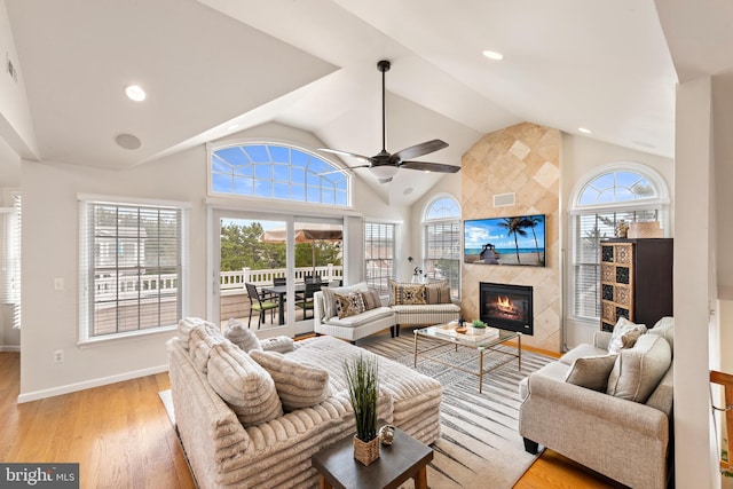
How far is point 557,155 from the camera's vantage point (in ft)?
15.1

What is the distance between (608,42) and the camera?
5.47 ft

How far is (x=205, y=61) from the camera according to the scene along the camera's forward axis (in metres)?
2.61

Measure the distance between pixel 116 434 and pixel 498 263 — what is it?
5.18 metres

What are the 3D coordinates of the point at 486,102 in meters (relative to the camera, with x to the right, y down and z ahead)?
(1.60, -1.89, 4.23)

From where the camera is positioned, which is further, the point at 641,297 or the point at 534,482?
the point at 641,297

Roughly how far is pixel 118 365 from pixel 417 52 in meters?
4.59

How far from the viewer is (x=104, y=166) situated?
3555mm

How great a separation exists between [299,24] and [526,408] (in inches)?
135

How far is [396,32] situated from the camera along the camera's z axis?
2.42 metres

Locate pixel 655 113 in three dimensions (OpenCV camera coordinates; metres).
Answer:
(2.29, -1.03, 2.51)

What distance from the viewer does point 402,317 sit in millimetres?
5266

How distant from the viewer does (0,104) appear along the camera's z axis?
2.08 metres

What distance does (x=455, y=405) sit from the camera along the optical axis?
9.97ft

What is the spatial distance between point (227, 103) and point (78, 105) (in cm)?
120

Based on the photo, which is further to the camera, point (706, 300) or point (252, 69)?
point (252, 69)

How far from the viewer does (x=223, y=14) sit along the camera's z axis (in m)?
2.38

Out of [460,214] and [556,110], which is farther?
[460,214]

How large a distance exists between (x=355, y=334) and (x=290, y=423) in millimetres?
2901

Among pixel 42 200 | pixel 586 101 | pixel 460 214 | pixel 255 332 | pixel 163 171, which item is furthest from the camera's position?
pixel 460 214

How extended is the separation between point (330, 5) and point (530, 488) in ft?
12.0

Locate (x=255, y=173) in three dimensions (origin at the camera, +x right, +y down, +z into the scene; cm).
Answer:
(-168, -108, 482)

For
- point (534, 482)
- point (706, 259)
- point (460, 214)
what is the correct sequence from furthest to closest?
point (460, 214) → point (534, 482) → point (706, 259)
